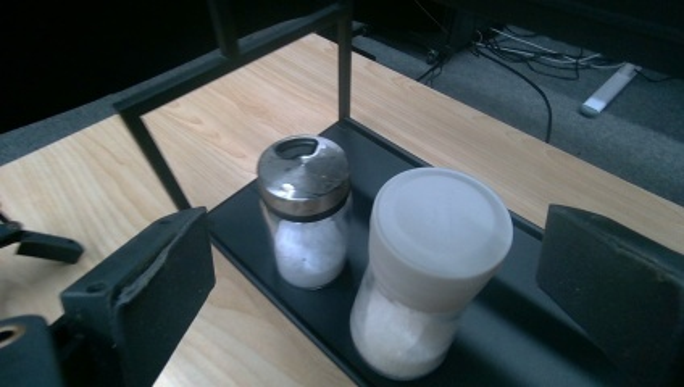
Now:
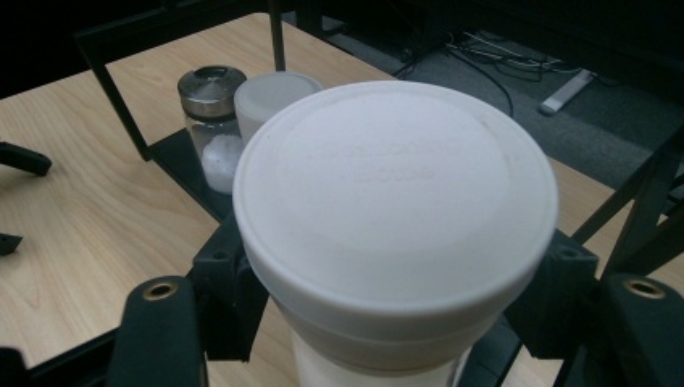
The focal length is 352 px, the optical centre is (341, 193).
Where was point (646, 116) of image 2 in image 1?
out of view
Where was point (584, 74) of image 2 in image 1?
[627, 70]
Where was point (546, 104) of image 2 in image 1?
[587, 104]
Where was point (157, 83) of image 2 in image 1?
[197, 126]
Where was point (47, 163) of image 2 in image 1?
[78, 251]
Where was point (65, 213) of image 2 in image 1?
hidden
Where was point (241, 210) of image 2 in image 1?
moved
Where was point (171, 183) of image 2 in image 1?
[231, 268]
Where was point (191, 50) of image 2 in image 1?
[232, 82]
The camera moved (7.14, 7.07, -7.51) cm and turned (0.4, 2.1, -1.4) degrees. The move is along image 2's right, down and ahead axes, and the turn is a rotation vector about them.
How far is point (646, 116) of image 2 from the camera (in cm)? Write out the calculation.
Match in image 1: out of view, so can't triangulate
Depth ≈ 171.4 cm
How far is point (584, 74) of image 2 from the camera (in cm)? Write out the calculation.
Match in image 1: (627, 70)
Lens distortion: small
Without the rotation = (627, 70) rotated by (-0.4, -2.1, 1.4) degrees = (608, 83)
Shift in x = 608 - 584 = 24 px
Pixels from centre = 608 - 341 = 267 px
Depth = (focal length × move right - pixels from centre × move ahead) / shift = (352 × 7.14 - 267 × (-7.51)) / 24 = (2513.28 - (-2005.17)) / 24 = 4518.45 / 24 = 188.3 cm
